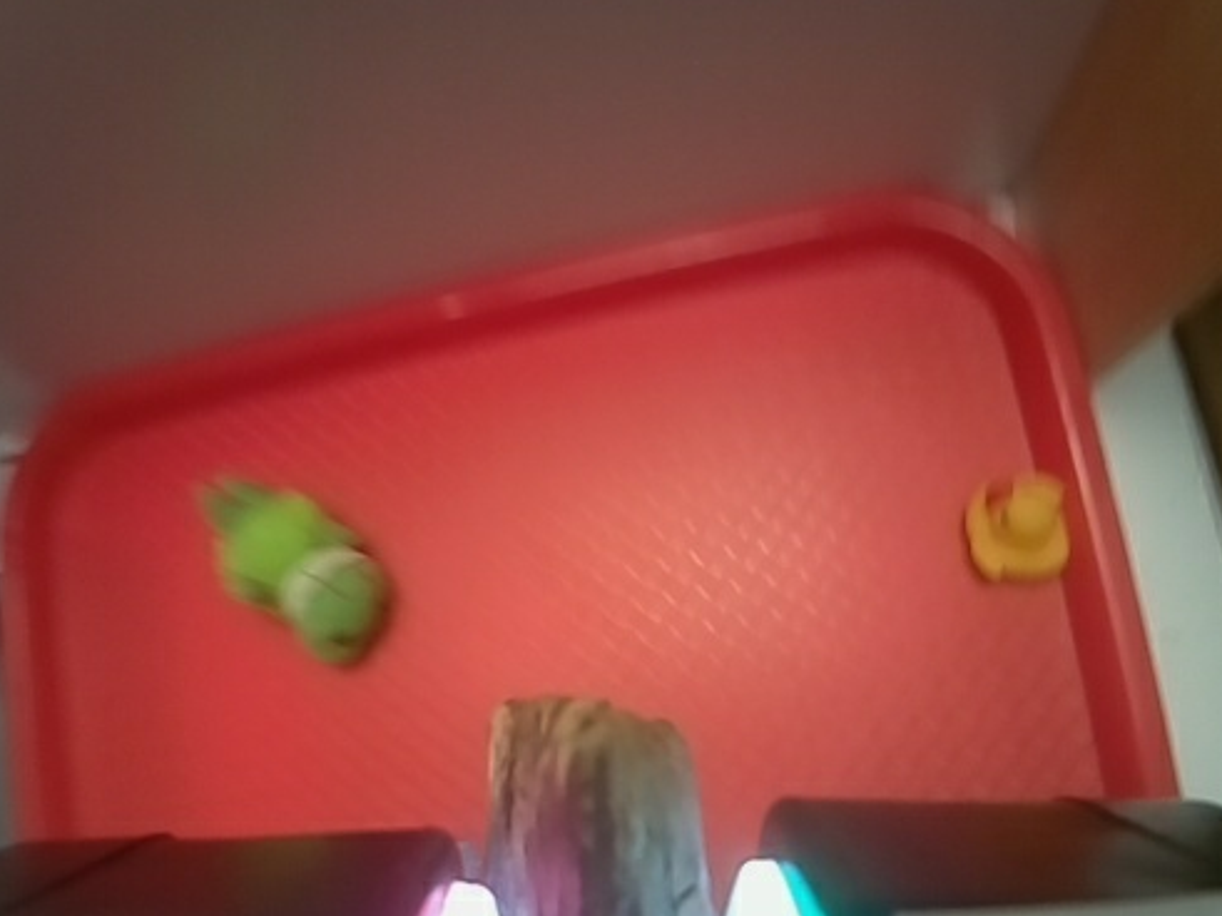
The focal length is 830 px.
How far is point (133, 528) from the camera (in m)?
0.307
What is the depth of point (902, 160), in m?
0.251
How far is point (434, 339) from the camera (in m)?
0.290
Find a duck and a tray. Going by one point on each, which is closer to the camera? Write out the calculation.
Duck: at (1019, 526), depth ≈ 24.1 cm
Tray: at (576, 364), depth ≈ 28.6 cm
Depths: 24.1 < 28.6
Answer: duck
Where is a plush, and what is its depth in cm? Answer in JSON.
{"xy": [297, 568], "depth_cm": 26.8}
